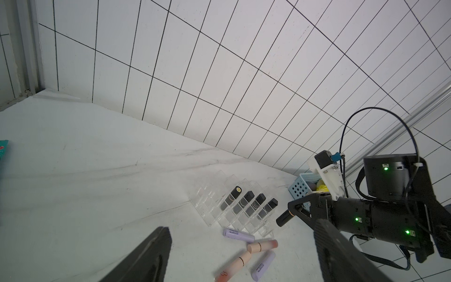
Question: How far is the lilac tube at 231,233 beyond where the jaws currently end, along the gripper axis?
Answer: 179 mm forward.

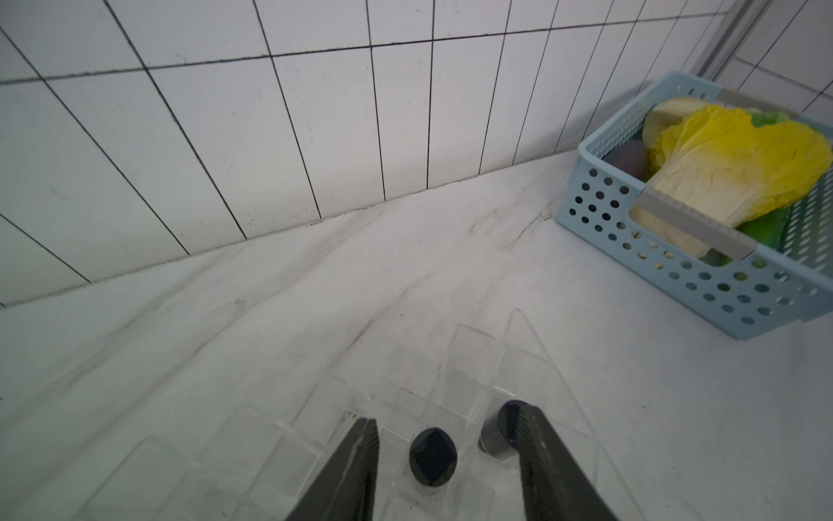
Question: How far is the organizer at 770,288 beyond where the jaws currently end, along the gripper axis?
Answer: 114 mm forward.

